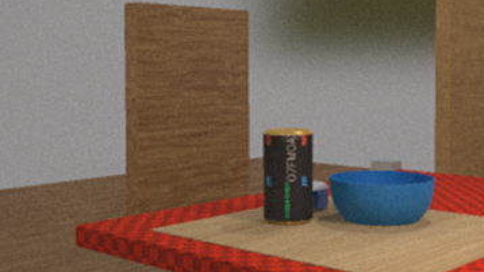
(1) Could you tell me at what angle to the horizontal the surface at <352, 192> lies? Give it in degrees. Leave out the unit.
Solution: 85
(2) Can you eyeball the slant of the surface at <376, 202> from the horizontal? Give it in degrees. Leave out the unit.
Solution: 78
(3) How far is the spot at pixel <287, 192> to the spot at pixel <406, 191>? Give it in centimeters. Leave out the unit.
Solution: 15.2
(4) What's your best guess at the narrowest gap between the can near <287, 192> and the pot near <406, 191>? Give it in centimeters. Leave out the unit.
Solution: 2.4
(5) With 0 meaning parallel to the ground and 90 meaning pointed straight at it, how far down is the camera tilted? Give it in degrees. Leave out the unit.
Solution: 5
